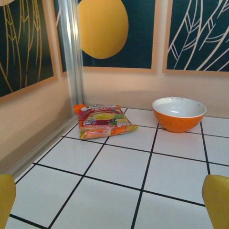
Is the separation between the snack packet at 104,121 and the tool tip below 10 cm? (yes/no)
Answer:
no
